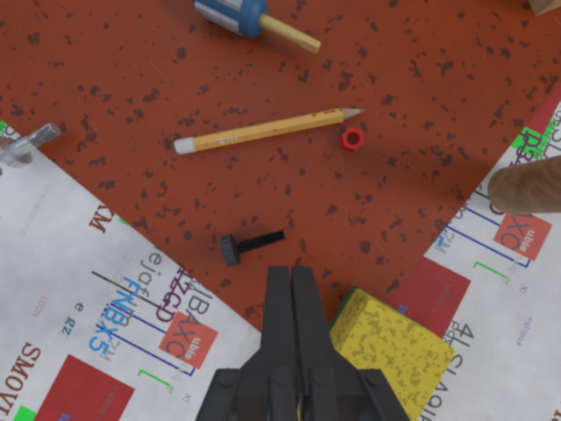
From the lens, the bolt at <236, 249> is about 0.155 meters away.
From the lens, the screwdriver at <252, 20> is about 0.151 meters away.
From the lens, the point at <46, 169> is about 0.171 meters away.
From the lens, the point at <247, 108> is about 0.170 meters away.
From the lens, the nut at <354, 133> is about 0.165 meters away.
